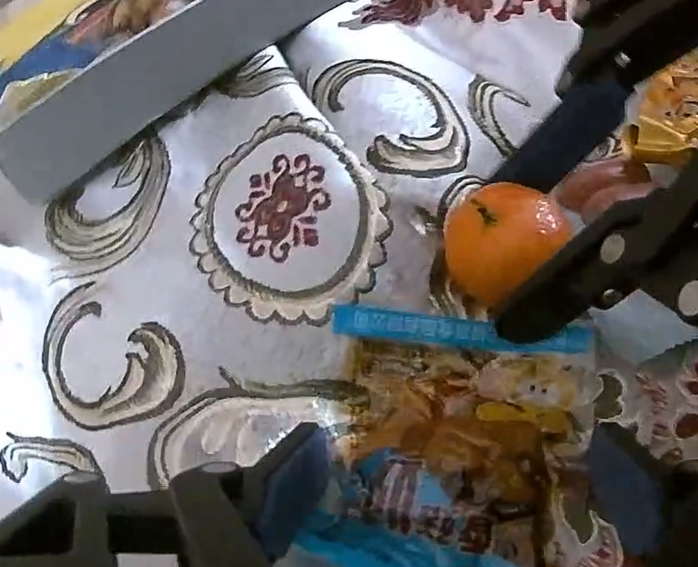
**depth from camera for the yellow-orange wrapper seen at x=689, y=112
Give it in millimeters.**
The yellow-orange wrapper seen at x=689, y=112 sits about 200 millimeters away.

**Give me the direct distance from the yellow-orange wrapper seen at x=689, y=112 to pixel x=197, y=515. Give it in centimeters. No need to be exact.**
It comes to 21 centimeters.

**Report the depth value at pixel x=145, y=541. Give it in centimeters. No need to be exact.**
Roughly 9 centimeters from the viewpoint.

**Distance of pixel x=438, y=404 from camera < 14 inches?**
yep

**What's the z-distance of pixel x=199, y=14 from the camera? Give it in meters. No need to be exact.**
Roughly 0.22 meters.

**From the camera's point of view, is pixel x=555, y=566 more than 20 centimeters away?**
nope

